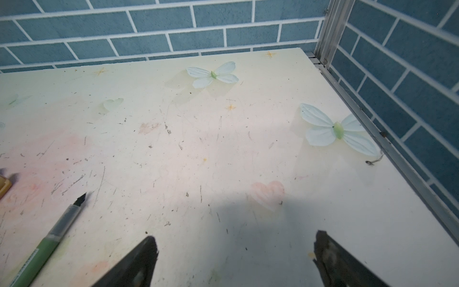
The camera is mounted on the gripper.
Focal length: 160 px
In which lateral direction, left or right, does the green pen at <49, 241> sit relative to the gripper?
Left.
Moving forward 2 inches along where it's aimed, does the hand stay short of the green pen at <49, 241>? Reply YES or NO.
NO.
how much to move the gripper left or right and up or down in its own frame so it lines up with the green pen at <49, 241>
6.6 inches to the left, 1.9 inches down.
